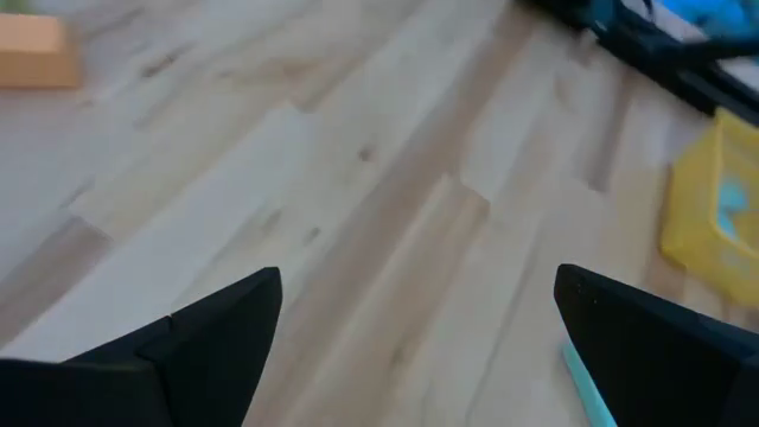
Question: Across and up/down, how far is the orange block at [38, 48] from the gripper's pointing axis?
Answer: left: 8.3 inches and up: 2.9 inches

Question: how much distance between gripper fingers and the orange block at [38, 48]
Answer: 10.5 inches

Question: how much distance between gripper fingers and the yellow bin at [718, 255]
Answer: 12.2 inches

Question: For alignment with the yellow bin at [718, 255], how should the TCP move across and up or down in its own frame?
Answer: right: 9.7 inches and down: 2.8 inches

